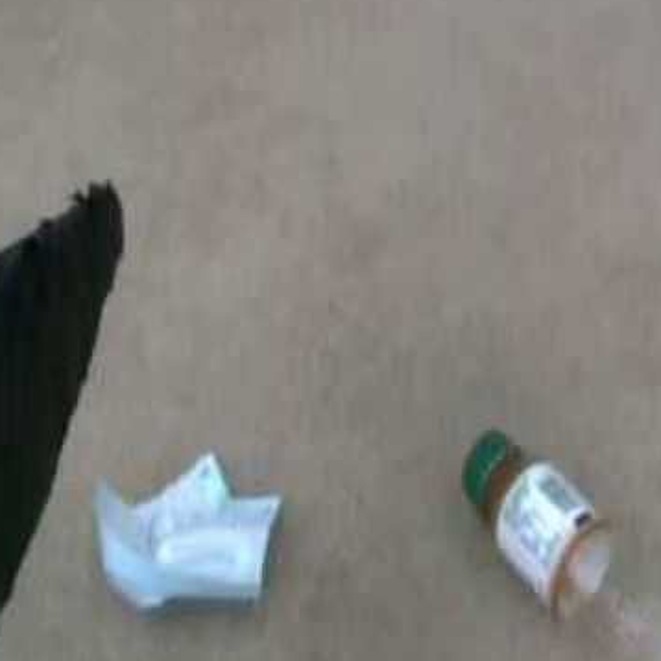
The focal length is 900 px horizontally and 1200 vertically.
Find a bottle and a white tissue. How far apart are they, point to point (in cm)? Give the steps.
Bottle: at (543, 521), depth ≈ 52.5 cm
White tissue: at (192, 540), depth ≈ 57.0 cm
Difference in the image plane ≈ 21.7 cm
Depth difference = 57.0 - 52.5 = 4.5 cm
Distance = √(difference in the image plane² + depth difference²) = √(21.7² + 4.5²) = 22.2 cm
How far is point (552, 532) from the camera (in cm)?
51.9
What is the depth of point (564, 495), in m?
0.533
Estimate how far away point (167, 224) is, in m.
0.833
